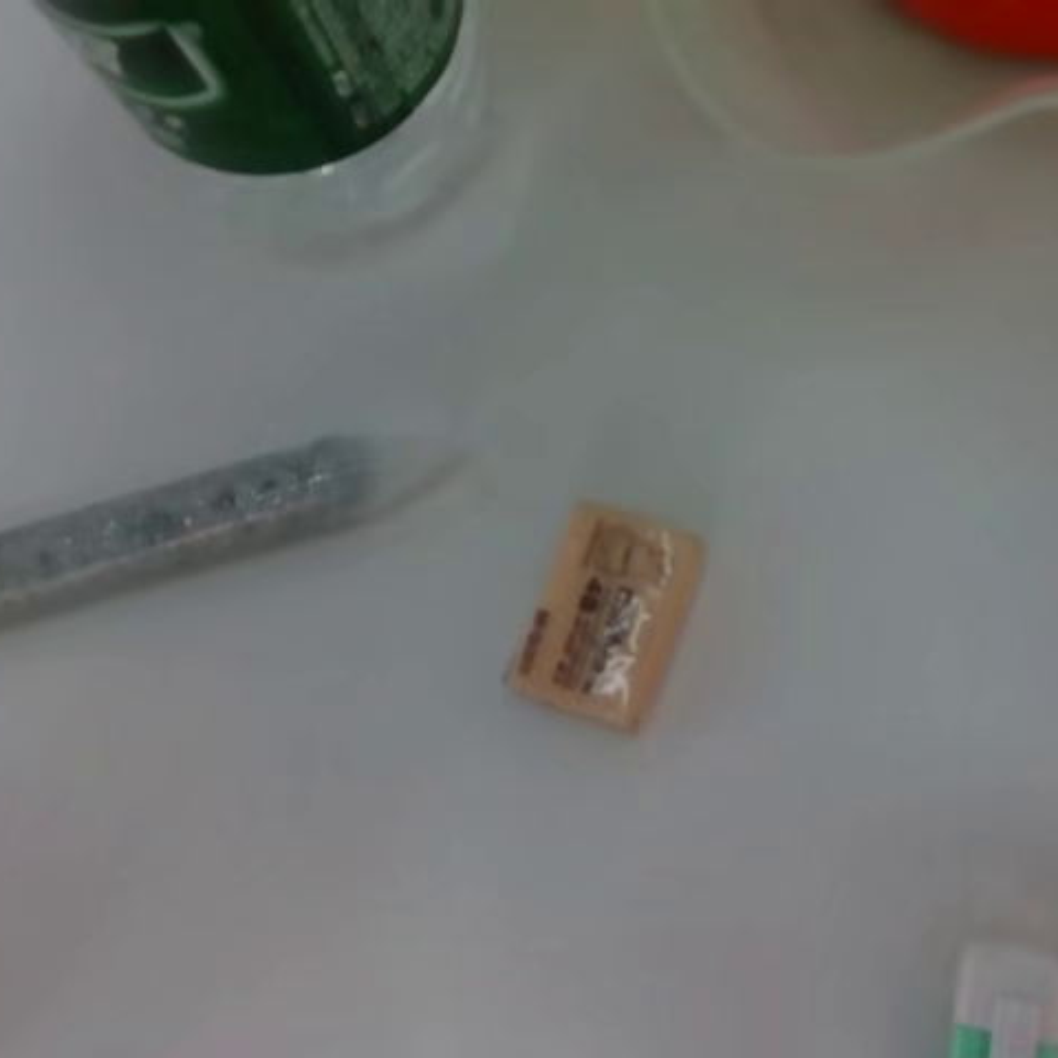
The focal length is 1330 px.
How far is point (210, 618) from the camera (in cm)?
22.3
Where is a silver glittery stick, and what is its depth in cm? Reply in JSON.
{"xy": [270, 501], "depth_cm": 21.6}
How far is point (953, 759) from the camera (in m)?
0.21
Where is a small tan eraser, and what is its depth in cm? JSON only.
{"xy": [607, 622], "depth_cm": 20.5}
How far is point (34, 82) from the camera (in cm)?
25.3
